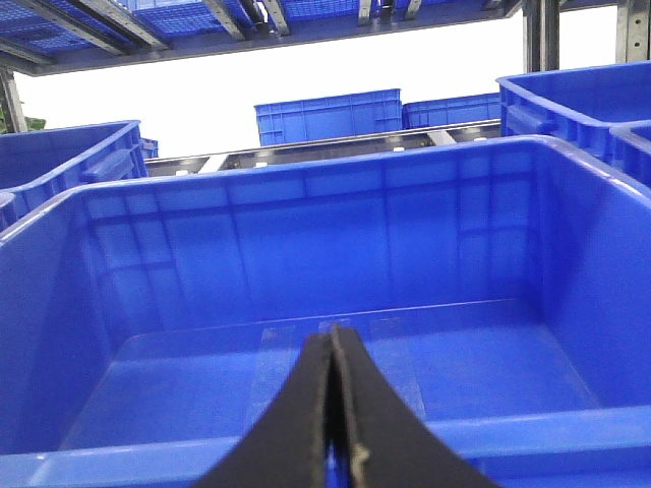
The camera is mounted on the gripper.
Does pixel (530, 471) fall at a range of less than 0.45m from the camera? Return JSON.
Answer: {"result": true}
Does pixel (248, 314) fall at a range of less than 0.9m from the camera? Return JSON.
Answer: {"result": true}
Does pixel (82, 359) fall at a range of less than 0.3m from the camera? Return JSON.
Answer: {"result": false}
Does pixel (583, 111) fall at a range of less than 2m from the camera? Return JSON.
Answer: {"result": true}
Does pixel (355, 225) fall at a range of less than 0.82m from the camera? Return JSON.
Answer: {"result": true}
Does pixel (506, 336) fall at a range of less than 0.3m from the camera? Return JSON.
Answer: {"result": false}
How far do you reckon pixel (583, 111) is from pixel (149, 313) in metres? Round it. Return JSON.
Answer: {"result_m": 0.62}
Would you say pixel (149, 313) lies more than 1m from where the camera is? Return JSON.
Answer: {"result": false}
